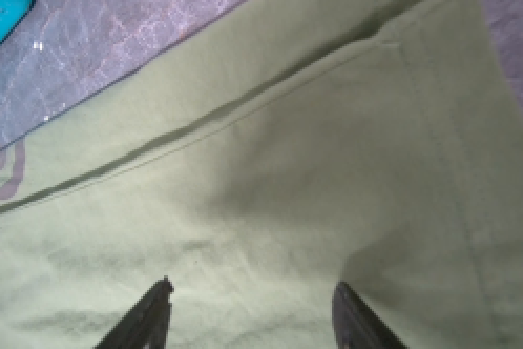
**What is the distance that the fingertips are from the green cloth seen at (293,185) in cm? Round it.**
5

